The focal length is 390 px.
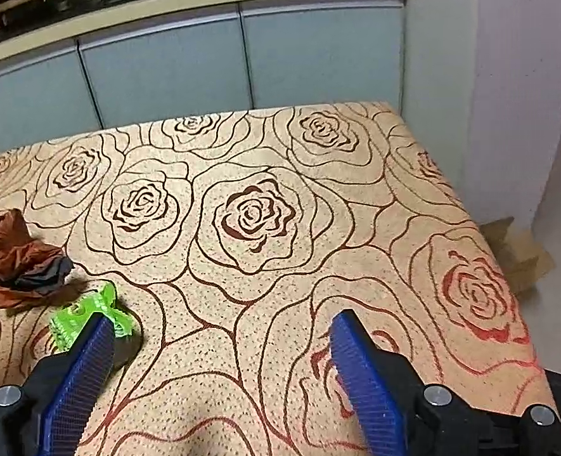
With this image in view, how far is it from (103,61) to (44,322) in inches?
27.71

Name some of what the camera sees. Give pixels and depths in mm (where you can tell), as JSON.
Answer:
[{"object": "brown wrapper", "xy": [18, 259], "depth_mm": 219}, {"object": "cardboard box", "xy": [515, 250], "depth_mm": 816}, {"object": "green wrapper", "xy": [87, 313]}]

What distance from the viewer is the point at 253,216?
28.9 cm

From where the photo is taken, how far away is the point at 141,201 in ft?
1.02

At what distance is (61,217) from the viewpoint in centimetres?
30.2

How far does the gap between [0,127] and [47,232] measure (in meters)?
0.73

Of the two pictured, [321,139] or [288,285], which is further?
[321,139]

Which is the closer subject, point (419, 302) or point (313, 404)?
point (313, 404)

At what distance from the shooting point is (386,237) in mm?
264

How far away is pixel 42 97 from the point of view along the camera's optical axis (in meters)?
0.74

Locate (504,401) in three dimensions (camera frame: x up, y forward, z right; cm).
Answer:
(-9.0, 16.7, 12.2)

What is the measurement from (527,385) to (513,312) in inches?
1.95

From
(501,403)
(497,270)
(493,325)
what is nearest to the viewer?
(501,403)

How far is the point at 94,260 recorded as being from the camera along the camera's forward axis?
0.26m

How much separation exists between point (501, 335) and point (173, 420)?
0.613ft

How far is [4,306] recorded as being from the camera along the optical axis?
0.21 m

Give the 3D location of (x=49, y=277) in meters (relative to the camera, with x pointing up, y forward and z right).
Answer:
(-0.033, 0.221, -0.149)

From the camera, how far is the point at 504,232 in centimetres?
86.1
